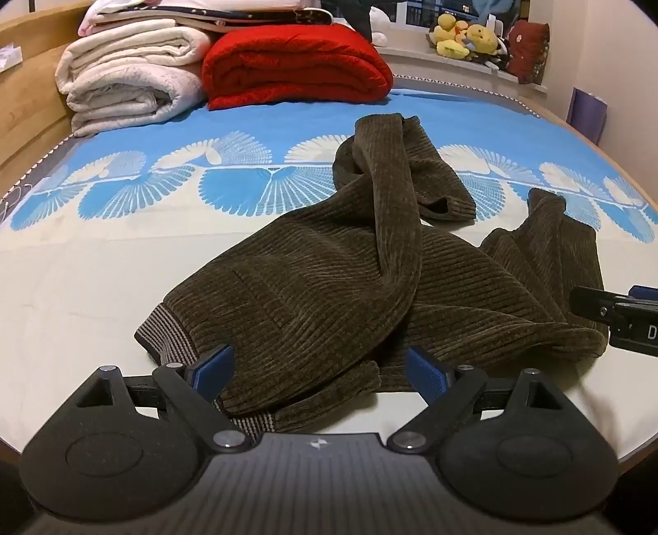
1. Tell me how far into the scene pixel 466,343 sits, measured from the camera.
23.4 centimetres
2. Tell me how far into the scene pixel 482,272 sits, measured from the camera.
29.2 centimetres
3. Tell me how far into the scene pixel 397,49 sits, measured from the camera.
110.1 centimetres
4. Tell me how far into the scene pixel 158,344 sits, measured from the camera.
24.0 centimetres
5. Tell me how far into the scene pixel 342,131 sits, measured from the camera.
67.1 centimetres
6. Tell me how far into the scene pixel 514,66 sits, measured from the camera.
108.8 centimetres
